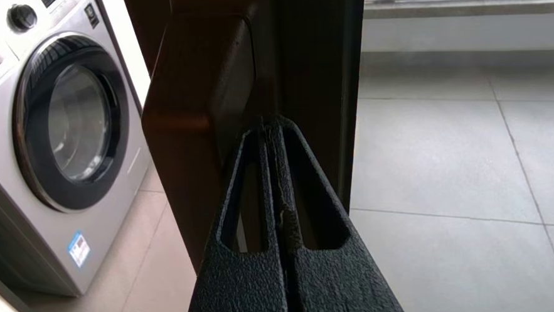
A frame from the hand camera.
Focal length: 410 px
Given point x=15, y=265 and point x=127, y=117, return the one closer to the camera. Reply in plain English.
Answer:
Point x=15, y=265, by the look of it.
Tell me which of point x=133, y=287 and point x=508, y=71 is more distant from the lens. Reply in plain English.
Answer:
Point x=508, y=71.
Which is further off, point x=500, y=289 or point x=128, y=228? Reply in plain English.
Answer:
Point x=128, y=228 lies farther out.
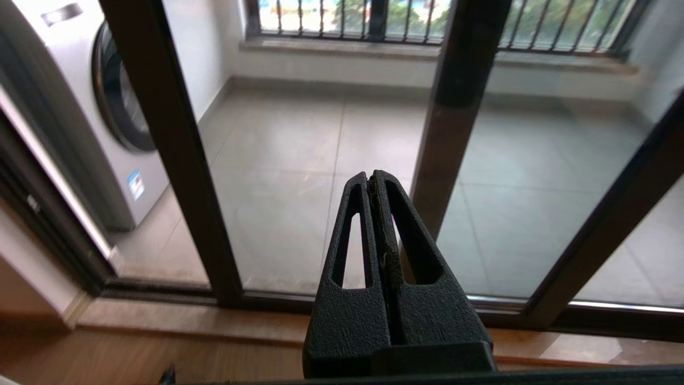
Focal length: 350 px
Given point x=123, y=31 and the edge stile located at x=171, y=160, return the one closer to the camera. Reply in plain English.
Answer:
Point x=123, y=31, by the look of it.
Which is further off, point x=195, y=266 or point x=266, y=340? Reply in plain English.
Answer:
Point x=195, y=266 lies farther out.
